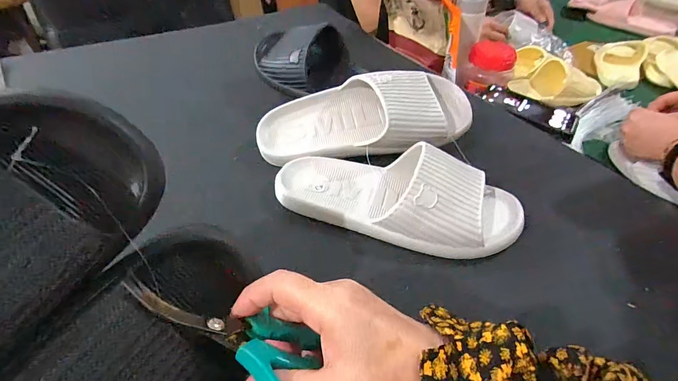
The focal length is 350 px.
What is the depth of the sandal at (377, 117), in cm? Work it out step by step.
Endpoints: (256, 128), (470, 104)
Physical span: about 26.5 cm
Apparent span = sqrt((470 - 256)^2 + (128 - 104)^2) = 215 px
Depth = focal length * physical span / apparent span = 350 * 26.5 / 215 = 43.1 cm
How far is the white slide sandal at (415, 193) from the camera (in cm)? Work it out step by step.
Endpoints: (285, 163), (518, 238)
Physical span: about 26.0 cm
Apparent span = sqrt((518 - 285)^2 + (238 - 163)^2) = 245 px
Depth = focal length * physical span / apparent span = 350 * 26.0 / 245 = 37.1 cm
